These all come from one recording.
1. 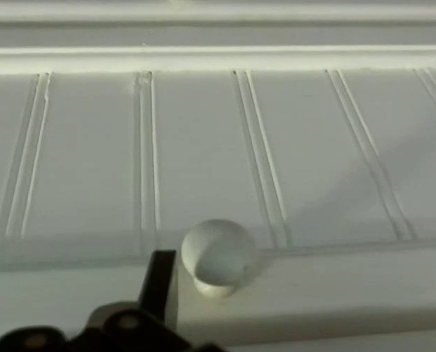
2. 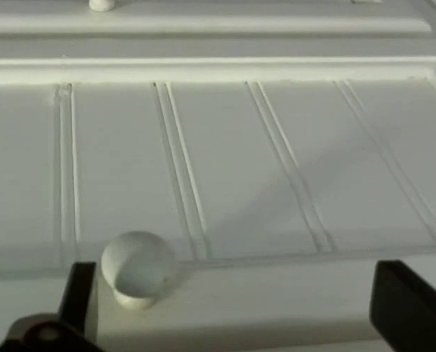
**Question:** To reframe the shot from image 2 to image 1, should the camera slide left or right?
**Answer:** left

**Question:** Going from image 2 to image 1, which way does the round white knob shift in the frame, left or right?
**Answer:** right

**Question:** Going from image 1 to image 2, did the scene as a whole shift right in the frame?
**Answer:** no

